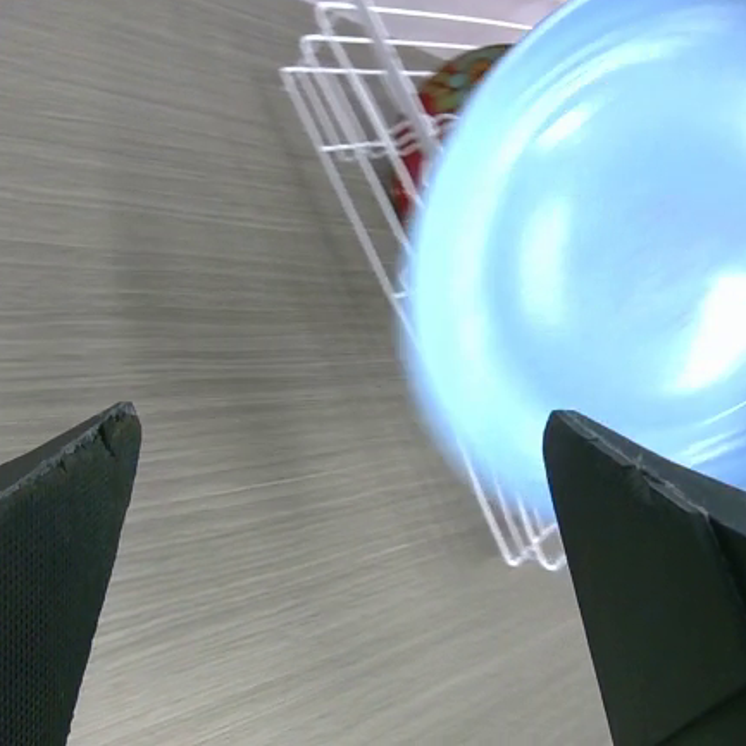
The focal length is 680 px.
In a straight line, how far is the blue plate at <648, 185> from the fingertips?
0.147 m
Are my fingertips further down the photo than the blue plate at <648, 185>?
yes
